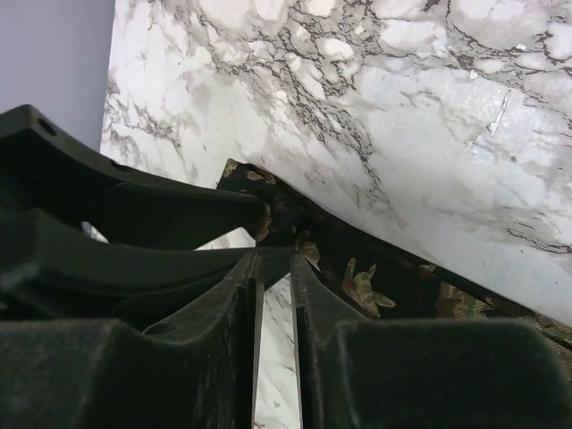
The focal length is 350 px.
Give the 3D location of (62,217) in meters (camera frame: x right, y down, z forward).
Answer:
(-0.092, 0.000, 0.140)

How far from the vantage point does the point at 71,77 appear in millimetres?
424

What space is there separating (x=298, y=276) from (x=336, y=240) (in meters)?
0.072

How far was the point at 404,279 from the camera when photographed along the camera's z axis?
0.158m

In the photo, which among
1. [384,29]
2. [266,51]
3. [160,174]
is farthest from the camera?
[160,174]

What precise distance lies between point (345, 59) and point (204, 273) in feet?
0.429

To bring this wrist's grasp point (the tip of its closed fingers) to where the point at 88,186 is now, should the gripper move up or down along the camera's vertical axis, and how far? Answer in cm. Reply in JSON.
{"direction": "up", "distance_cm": 3.2}

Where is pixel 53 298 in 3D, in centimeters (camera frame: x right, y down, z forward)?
(-6.2, 2.1, 9.1)

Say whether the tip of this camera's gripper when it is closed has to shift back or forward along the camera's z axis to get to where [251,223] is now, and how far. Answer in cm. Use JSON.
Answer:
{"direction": "forward", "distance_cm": 5.6}

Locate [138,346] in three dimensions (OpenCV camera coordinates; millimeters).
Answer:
(-18, 15, 41)

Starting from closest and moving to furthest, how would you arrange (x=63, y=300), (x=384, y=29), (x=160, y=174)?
(x=63, y=300)
(x=384, y=29)
(x=160, y=174)

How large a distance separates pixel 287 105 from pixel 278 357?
168 millimetres

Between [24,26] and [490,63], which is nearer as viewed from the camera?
[490,63]

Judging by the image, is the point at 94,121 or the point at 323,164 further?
the point at 94,121

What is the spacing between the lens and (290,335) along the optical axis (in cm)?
23.1

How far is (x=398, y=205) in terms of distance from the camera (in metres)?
0.170

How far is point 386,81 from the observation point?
168 millimetres

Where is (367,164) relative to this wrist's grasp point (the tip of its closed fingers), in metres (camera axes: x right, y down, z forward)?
(0.046, -0.047, 0.031)

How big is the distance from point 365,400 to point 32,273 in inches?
3.32

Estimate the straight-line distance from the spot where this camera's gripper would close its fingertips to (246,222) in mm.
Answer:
59

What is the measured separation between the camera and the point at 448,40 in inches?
5.80

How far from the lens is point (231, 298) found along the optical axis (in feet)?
0.315

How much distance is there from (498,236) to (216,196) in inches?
5.12

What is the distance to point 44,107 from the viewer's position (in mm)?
423

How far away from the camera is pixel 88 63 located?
42.7 cm

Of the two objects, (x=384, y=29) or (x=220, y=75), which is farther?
(x=220, y=75)

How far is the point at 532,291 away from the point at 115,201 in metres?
0.177
